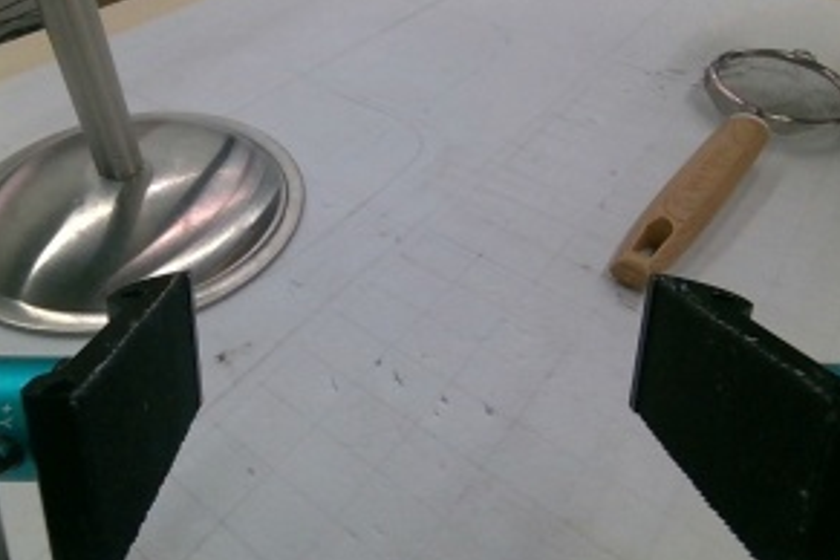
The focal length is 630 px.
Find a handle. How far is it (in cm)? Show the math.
Location: (668, 229)
Opposite edges: (667, 182), (710, 217)
Size in the image = sqrt((710 - 667)**2 + (217 - 182)**2) = 55 px
Real size ~ 2.1 cm
Depth = focal length * real size / size in the image = 630 * 2.1 / 55 = 24.1 cm
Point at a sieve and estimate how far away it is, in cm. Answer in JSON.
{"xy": [780, 96], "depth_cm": 34.4}
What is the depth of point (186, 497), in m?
0.18
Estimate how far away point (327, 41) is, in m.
0.39
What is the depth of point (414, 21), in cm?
41.4
